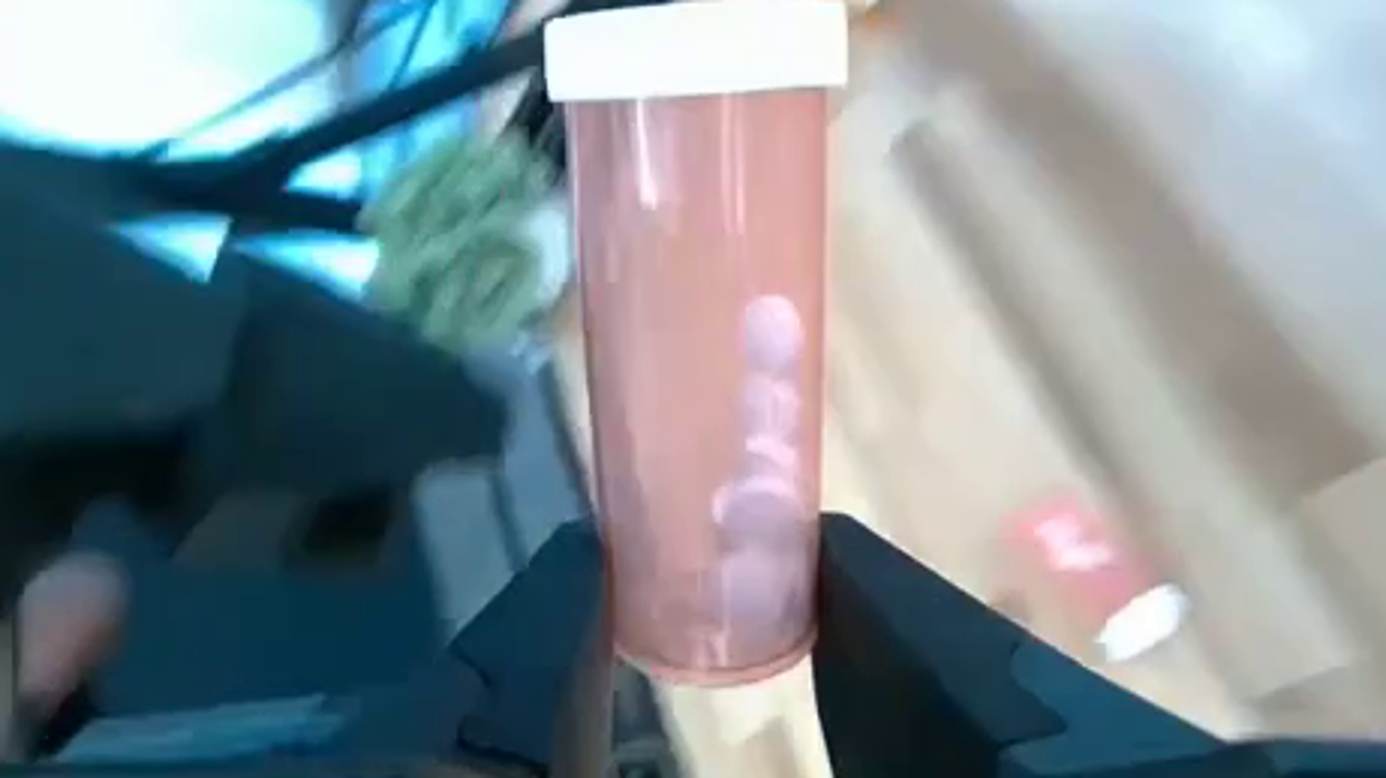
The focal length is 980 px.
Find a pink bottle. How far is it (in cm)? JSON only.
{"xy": [693, 85], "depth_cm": 8.4}
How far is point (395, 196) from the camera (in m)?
0.64
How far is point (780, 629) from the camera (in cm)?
9.8
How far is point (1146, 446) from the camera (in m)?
0.36
